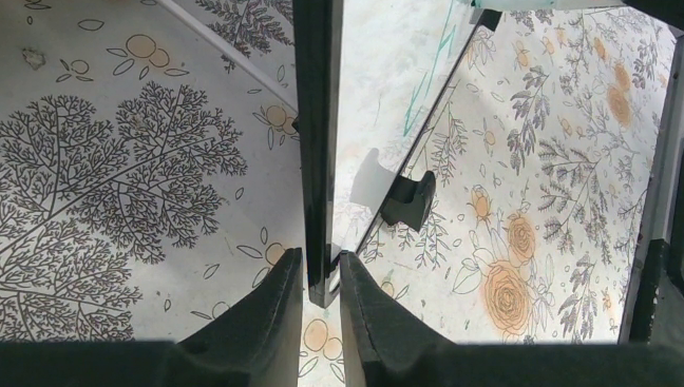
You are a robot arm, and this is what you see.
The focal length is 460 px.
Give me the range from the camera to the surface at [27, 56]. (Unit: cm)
14.9 cm
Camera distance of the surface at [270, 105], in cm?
20.0 cm
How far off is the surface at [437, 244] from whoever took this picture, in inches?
9.4 in
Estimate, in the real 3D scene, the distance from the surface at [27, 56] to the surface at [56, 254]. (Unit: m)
0.068 m
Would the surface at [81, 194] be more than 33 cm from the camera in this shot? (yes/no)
no
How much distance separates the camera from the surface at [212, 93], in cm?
18.5 cm
